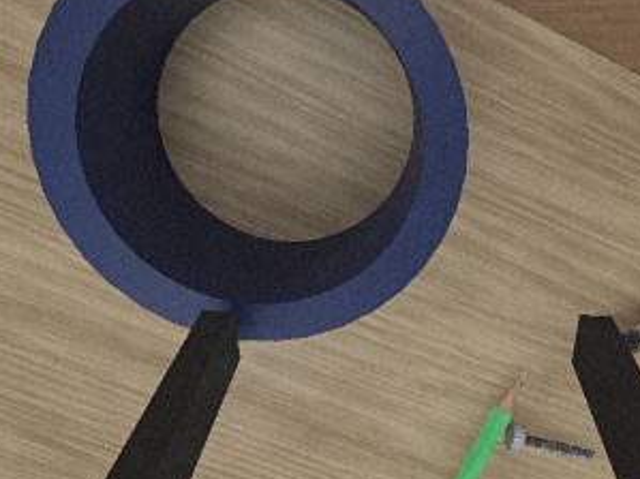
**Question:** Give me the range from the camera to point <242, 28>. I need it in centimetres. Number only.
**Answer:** 17.1

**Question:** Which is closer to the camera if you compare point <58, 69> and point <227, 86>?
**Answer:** point <58, 69>

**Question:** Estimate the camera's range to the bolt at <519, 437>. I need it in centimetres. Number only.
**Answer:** 19.4

